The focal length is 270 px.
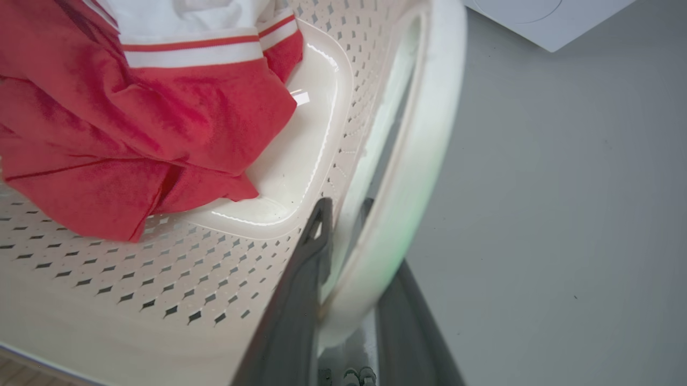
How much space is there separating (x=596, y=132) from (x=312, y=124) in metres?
0.486

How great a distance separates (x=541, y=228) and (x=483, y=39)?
319mm

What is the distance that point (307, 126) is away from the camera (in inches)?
10.10

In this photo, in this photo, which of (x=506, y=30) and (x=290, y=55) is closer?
(x=290, y=55)

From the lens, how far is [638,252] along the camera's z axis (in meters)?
0.417

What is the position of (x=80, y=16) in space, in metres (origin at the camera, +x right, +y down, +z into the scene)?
(-0.182, -0.120, 0.174)

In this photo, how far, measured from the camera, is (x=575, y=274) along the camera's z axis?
1.332ft

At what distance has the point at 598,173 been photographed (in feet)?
1.402

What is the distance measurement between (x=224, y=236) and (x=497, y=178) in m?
0.402

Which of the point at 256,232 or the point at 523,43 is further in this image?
the point at 523,43

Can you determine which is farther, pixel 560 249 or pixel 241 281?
pixel 560 249

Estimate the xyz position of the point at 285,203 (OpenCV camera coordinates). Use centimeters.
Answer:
(-5.4, 1.4, 25.9)

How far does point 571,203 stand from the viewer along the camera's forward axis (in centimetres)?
42.5

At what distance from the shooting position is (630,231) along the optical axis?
1.386 ft

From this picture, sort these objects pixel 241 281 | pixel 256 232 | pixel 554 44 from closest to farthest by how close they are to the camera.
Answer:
pixel 241 281 < pixel 256 232 < pixel 554 44

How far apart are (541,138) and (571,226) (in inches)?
5.97

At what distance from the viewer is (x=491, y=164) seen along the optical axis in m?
0.423

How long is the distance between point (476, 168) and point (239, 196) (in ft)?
1.176

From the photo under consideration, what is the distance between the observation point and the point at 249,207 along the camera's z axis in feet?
0.817

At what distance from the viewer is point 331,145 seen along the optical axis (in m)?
0.261

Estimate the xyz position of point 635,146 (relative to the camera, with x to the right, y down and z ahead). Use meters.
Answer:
(0.500, -0.071, 0.428)

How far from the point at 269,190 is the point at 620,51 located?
62.3 centimetres

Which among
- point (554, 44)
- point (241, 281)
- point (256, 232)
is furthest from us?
point (554, 44)
